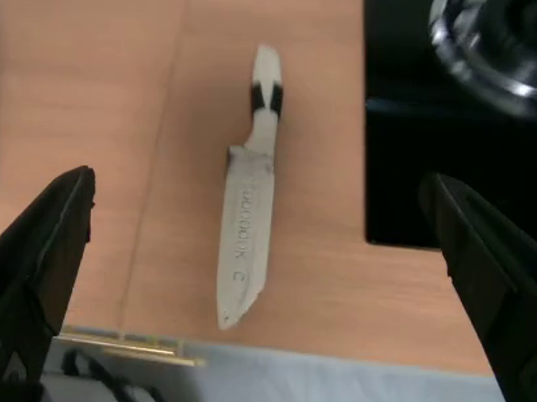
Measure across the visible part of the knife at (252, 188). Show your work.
True span ≈ 4.6 cm
Edges: (225, 186), (274, 190)
Span in the image = √((274 − 225)² + (190 − 186)²) = 49 px
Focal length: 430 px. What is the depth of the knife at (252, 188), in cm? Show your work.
Depth = focal length × true span ÷ span in the image = 430 × 4.6 ÷ 49 = 40.4 cm
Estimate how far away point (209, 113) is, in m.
0.449
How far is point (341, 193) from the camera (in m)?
0.408
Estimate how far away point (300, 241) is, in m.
0.389
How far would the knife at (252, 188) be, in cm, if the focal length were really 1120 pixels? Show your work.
Depth = focal length × true span ÷ span in the image = 1120 × 4.6 ÷ 49 = 105.1 cm
